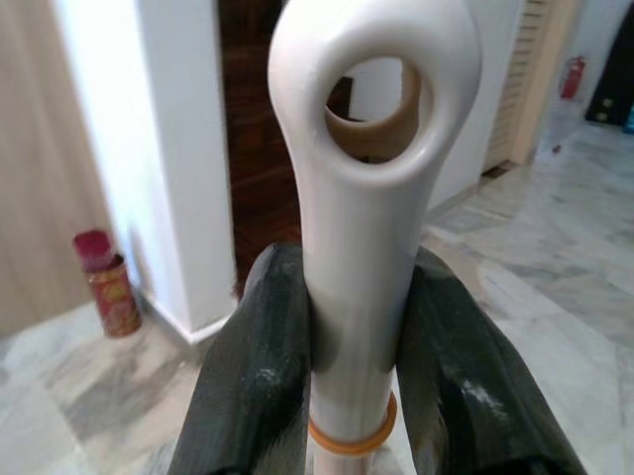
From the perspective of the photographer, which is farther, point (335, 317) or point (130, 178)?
point (130, 178)

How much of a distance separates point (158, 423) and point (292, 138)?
3.313ft

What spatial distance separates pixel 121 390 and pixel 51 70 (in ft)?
2.50

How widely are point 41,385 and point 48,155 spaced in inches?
21.91

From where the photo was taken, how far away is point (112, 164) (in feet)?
3.13

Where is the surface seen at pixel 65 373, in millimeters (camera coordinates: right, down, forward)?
(-643, 341, 996)

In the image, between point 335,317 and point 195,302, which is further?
point 195,302

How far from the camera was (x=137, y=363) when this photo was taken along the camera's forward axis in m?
1.03

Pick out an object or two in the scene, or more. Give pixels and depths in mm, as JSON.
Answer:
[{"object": "broom handle", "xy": [366, 199], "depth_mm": 60}]

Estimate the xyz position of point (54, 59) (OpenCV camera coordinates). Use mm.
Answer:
(-615, -403, 915)

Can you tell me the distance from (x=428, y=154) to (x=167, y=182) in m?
0.81

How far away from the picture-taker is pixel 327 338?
0.259 ft

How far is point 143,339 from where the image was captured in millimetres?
1105

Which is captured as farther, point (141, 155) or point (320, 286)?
point (141, 155)

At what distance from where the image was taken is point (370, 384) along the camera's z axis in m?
0.09

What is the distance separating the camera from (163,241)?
89.6cm

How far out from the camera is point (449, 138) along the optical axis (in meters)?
0.06

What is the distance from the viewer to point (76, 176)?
1.05 meters
